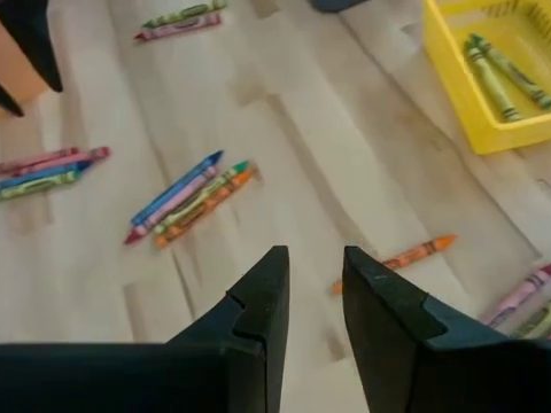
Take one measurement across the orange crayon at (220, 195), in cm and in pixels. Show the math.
Physical span: about 9.7 cm
Edge pixels: (157, 245), (255, 168)
Span in pixels = sqrt((255 - 157)^2 + (245 - 168)^2) = 125 px
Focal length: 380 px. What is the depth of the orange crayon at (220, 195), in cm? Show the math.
Distance = focal length * physical span / span in pixels = 380 * 9.7 / 125 = 29.5 cm
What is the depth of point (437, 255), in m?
0.256
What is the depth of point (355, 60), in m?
0.340
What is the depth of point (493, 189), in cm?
27.0
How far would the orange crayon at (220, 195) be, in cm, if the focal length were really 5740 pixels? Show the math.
Distance = focal length * physical span / span in pixels = 5740 * 9.7 / 125 = 445.4 cm
